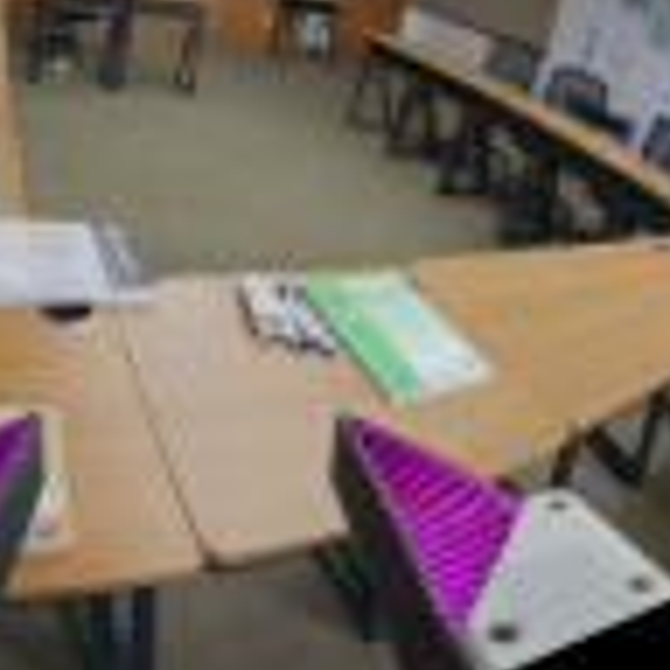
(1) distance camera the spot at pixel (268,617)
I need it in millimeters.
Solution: 1351 mm
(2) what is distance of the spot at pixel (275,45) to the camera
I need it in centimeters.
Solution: 626 cm
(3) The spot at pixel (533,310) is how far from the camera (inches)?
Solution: 47 in
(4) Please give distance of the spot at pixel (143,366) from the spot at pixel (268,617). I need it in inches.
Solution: 35 in
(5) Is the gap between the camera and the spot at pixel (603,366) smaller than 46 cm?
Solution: No
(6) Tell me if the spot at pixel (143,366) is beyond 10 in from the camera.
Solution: Yes
